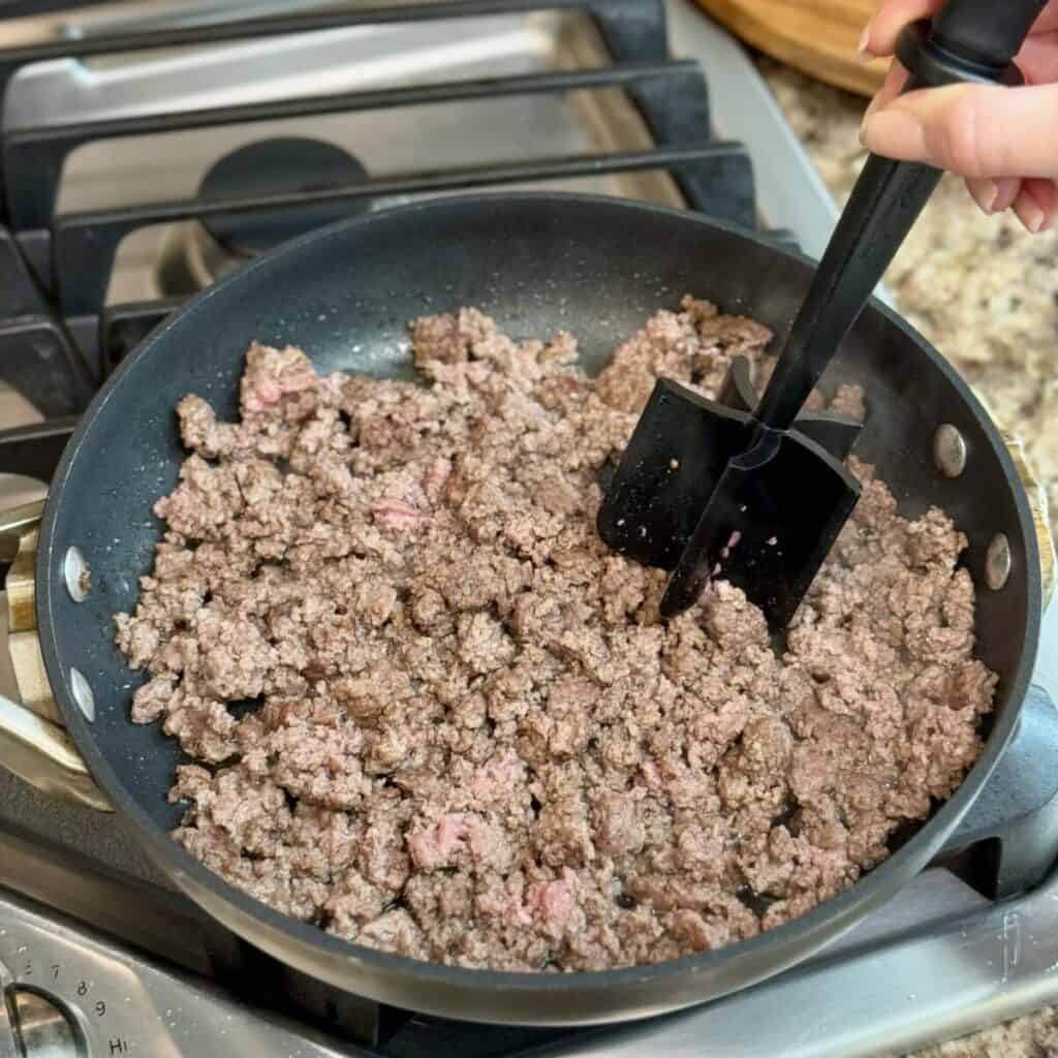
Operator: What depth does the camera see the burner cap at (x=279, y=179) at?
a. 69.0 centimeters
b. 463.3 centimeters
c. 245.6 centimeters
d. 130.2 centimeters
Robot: a
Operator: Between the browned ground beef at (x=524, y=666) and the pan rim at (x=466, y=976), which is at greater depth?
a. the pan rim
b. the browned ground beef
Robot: b
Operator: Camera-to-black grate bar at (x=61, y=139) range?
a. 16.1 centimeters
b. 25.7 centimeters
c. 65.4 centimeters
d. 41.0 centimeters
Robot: c
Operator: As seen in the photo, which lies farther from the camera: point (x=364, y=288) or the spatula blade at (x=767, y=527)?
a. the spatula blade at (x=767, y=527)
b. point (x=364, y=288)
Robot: b
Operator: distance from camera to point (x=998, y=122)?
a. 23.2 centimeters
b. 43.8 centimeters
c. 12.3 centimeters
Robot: b
